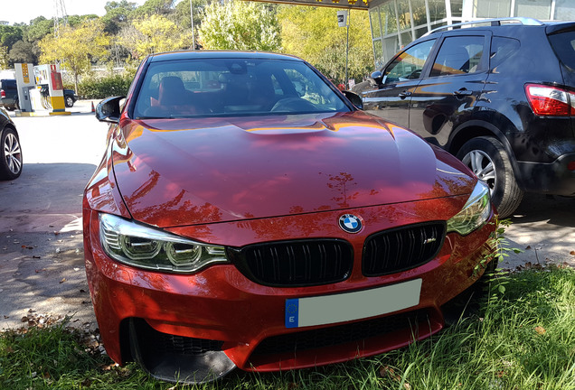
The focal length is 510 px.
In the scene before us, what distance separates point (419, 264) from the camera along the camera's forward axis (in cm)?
206

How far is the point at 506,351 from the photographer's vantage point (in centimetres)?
230

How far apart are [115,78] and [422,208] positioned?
149 feet

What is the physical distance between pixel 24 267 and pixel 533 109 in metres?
4.04

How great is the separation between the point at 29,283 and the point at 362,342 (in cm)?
247

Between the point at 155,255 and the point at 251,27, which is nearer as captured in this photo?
the point at 155,255

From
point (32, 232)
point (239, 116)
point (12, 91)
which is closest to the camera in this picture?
point (239, 116)

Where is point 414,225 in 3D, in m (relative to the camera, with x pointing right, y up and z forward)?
(0.52, -0.12, 2.05)

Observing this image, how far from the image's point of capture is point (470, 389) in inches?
79.4

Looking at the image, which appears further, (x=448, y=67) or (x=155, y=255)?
(x=448, y=67)

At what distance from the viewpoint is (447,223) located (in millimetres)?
2139

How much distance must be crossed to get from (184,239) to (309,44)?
36645 millimetres

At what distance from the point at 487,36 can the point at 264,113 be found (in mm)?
2620

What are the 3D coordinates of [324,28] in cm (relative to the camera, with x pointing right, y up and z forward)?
(264, 1202, 3641)

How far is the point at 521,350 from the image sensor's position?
231cm

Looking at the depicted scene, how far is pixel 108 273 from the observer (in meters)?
1.94

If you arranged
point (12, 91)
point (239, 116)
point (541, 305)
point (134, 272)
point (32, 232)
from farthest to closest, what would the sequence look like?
point (12, 91)
point (32, 232)
point (239, 116)
point (541, 305)
point (134, 272)

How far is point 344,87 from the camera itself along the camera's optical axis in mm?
6410

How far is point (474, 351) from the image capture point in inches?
90.9

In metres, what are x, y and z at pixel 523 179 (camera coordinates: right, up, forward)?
(1.91, 0.13, 4.07)

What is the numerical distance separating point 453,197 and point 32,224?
4.12 m

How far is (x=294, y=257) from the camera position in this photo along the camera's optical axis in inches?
74.8

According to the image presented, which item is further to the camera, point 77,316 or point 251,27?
point 251,27
